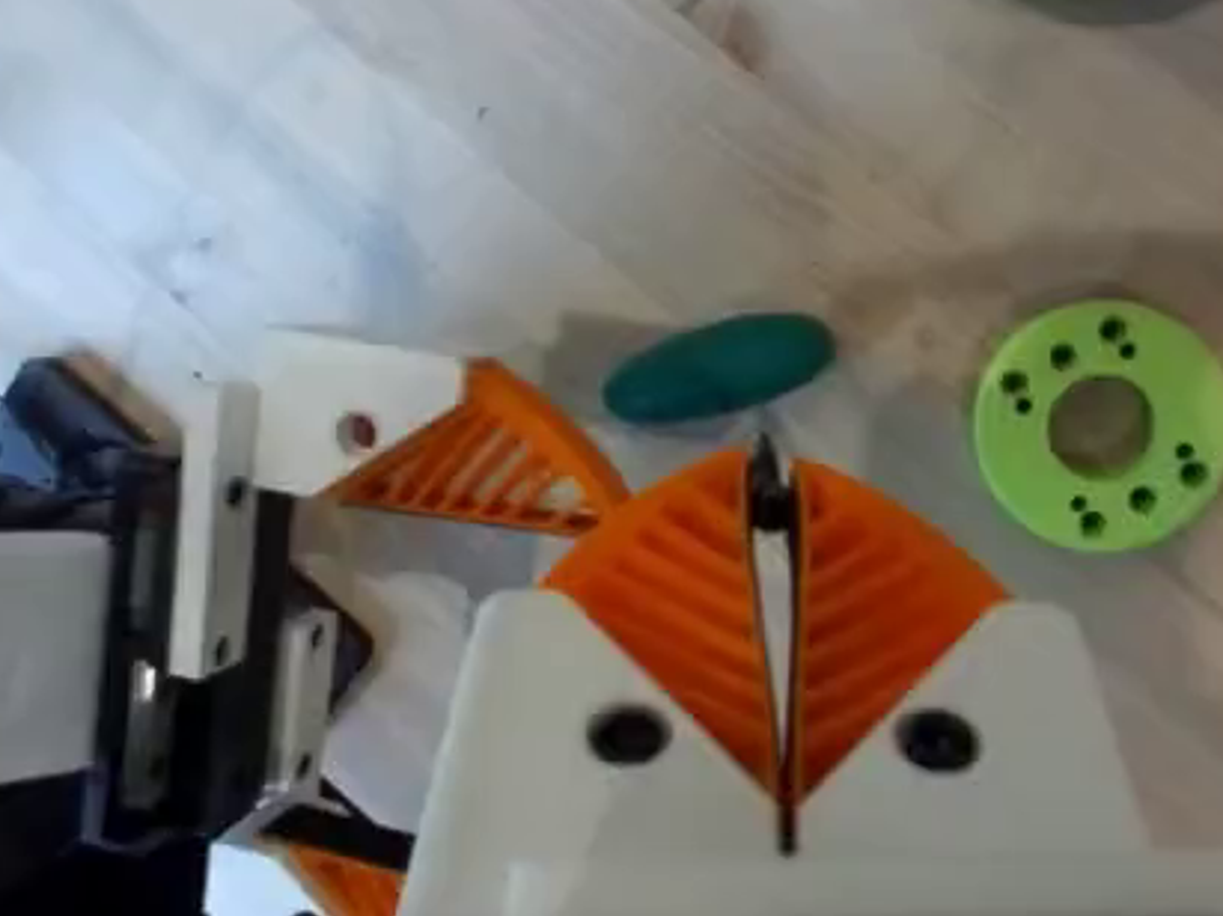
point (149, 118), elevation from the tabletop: 0 mm
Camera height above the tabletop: 414 mm
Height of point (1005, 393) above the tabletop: 17 mm
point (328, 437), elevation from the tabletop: 179 mm
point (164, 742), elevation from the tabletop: 190 mm
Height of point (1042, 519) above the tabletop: 20 mm
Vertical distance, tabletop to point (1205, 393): 19 mm
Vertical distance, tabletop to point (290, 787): 167 mm
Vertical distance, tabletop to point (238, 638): 183 mm
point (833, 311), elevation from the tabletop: 0 mm
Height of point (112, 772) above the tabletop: 200 mm
